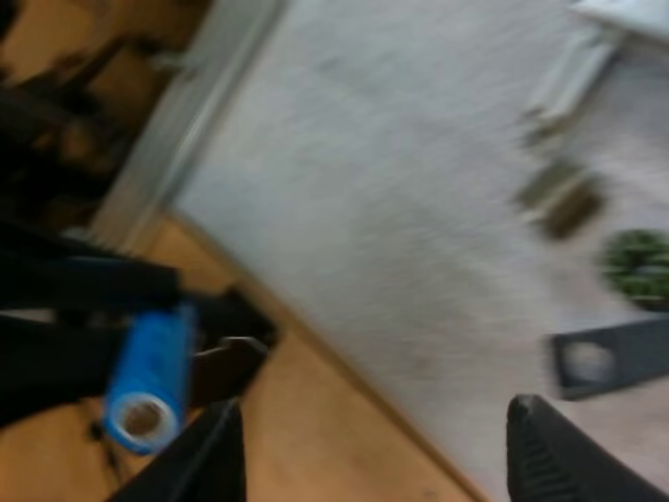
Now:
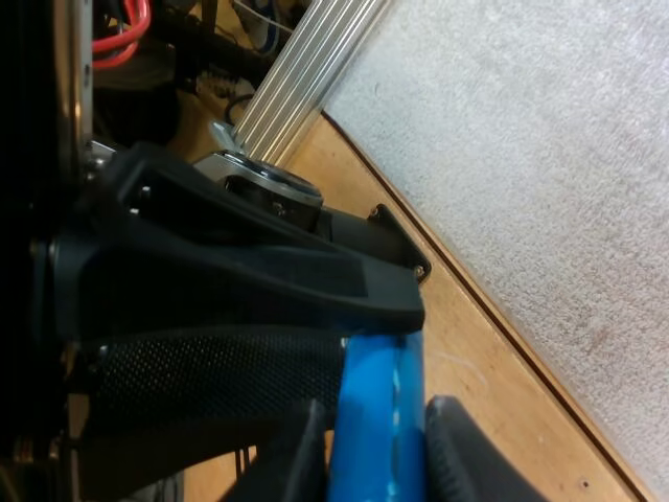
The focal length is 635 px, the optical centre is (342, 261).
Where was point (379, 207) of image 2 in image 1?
[231, 287]
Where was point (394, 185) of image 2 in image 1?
[241, 266]
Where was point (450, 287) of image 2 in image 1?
[299, 347]
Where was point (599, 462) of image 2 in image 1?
[437, 472]
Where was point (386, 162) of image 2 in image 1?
[232, 248]
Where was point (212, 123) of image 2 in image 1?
[63, 234]
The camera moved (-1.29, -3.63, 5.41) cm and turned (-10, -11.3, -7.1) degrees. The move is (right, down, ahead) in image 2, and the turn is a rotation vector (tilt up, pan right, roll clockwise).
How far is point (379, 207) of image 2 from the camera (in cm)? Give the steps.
In image 1: (231, 287)
Lens distortion: small
With the camera's turn undone = (231, 287) rotated by (10, 11.3, 7.1) degrees = (361, 170)
Shift in y = 170 - 207 = -37 px
Pixels from centre = 170 - 261 = -91 px
Depth = (focal length * move down - pixels from centre * move ahead) / shift = (635 * (-3.63) - (-91) * 5.41) / (-37) = (-2305.05 - (-492.31)) / (-37) = -1812.74 / (-37) = 49.0 cm
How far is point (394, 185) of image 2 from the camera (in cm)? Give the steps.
In image 1: (241, 266)
Lens distortion: small
With the camera's turn undone = (241, 266) rotated by (10, 11.3, 7.1) degrees = (374, 150)
Shift in y = 150 - 185 = -35 px
Pixels from centre = 150 - 261 = -111 px
Depth = (focal length * move down - pixels from centre * move ahead) / shift = (635 * (-3.63) - (-111) * 5.41) / (-35) = (-2305.05 - (-600.51)) / (-35) = -1704.54 / (-35) = 48.7 cm
